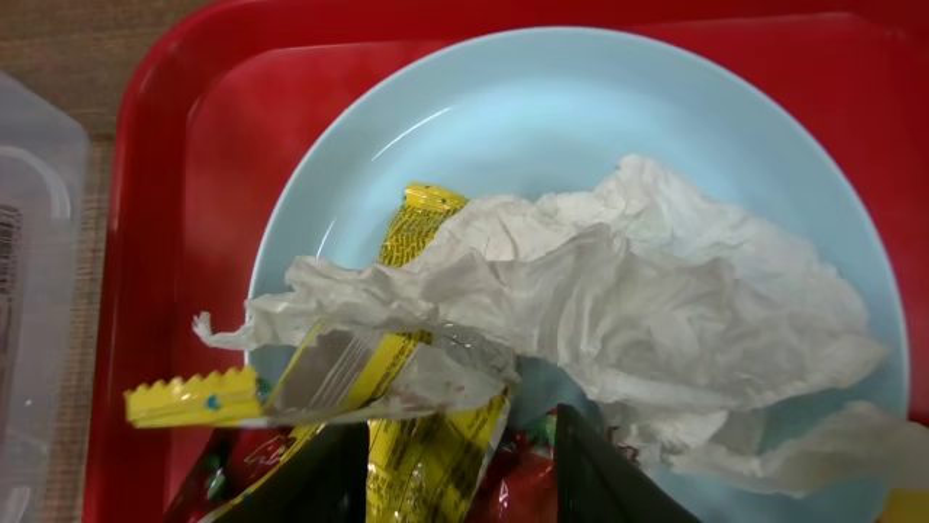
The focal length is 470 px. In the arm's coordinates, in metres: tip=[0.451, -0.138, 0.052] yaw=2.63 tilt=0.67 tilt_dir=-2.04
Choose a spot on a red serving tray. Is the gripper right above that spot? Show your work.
Red serving tray: pixel (259, 67)
Going straight down, the gripper lands at: (463, 420)
Offset right in the picture ~ -0.078 m
Offset up in the picture ~ 0.119 m
Picture right, in the arm's axes = (cos(yaw), sin(yaw)) = (cos(2.63), sin(2.63)) = (-0.872, 0.490)
Picture up, in the arm's axes = (-sin(yaw), cos(yaw)) = (-0.490, -0.872)
Move = offset right * picture right + offset up * picture up = -0.078 * (-0.872, 0.490) + 0.119 * (-0.490, -0.872) = (0.010, -0.142) m
Target = tip + move = (0.451, -0.138) + (0.010, -0.142) = (0.461, -0.280) m
Distance to move = sqrt(0.010**2 + (-0.142)**2) = 0.142 m
Lined up (within 0.02 m)? 0.142 >= 0.02, so no
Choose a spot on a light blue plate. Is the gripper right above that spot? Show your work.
Light blue plate: pixel (514, 115)
Going straight down, the gripper lands at: (463, 420)
Offset right in the picture ~ 0.015 m
Offset up in the picture ~ 0.096 m
Picture right, in the arm's axes = (cos(yaw), sin(yaw)) = (cos(2.63), sin(2.63)) = (-0.872, 0.490)
Picture up, in the arm's axes = (-sin(yaw), cos(yaw)) = (-0.490, -0.872)
Move = offset right * picture right + offset up * picture up = 0.015 * (-0.872, 0.490) + 0.096 * (-0.490, -0.872) = (-0.060, -0.076) m
Target = tip + move = (0.451, -0.138) + (-0.060, -0.076) = (0.391, -0.214) m
Distance to move = sqrt((-0.060)**2 + (-0.076)**2) = 0.097 m
Lined up (within 0.02 m)? 0.097 >= 0.02, so no
